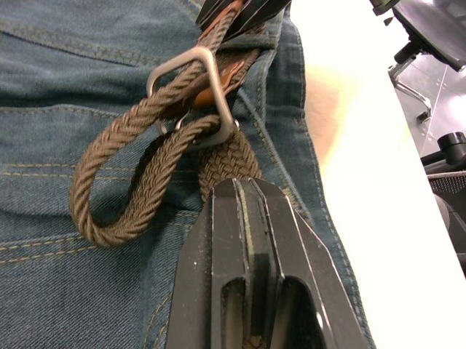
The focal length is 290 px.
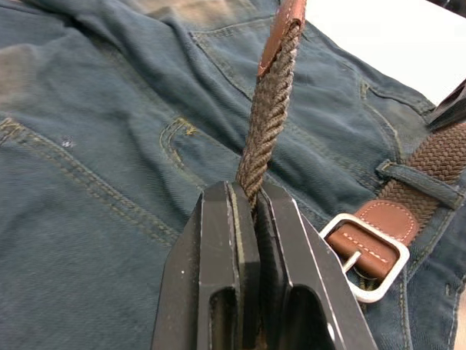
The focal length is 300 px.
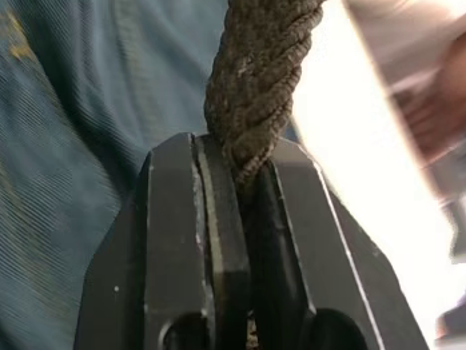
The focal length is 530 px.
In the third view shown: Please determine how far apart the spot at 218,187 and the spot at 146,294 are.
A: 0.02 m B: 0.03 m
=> A
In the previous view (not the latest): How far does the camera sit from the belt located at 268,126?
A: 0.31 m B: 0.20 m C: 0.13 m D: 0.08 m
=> D
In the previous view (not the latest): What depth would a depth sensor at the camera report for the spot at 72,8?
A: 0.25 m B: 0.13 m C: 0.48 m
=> A
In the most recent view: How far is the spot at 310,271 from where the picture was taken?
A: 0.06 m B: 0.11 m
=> A
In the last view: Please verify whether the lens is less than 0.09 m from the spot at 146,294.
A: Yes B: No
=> A
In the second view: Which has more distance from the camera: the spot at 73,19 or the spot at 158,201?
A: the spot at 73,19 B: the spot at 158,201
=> A
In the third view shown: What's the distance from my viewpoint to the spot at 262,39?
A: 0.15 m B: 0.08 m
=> B
